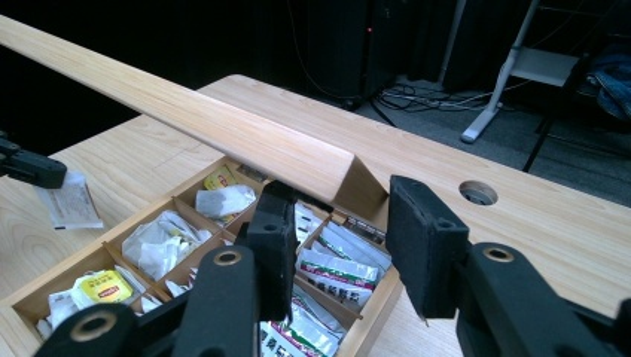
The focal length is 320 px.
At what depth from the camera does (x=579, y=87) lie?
3.999ft

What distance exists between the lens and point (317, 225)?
0.302 m

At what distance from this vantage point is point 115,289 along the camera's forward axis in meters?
0.255

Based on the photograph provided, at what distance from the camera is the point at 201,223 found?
0.295m

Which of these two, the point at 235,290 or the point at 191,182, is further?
the point at 191,182

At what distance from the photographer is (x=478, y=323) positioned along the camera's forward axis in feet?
0.220

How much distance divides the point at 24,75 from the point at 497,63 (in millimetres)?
2209

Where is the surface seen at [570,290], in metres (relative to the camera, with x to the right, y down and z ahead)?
(0.259, 0.112, 0.323)

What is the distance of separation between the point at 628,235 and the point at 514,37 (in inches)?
73.72

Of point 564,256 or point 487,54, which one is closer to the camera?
point 564,256

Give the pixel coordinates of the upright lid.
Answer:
(223, 127)

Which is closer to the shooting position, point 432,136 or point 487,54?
point 432,136

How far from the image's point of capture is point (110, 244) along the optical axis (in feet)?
0.895

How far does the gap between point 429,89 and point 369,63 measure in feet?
1.917

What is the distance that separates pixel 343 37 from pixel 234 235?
5.000 feet

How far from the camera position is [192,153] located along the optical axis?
485 mm

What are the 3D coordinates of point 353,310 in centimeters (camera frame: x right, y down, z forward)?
(2.9, 9.7, 23.9)

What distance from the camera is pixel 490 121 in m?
1.696
